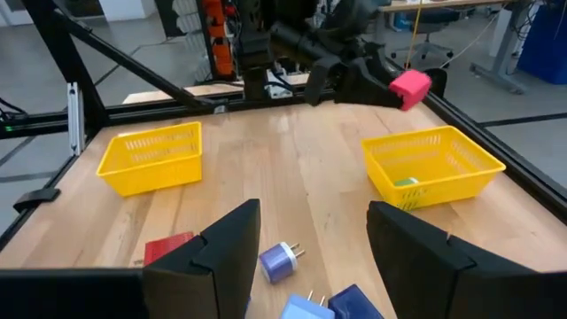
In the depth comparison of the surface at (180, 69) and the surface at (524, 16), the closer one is the surface at (524, 16).
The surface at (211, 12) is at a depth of 2.5m.
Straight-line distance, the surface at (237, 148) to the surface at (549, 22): 3.1m.
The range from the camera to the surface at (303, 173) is 0.5m.
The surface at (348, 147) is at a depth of 0.5m.
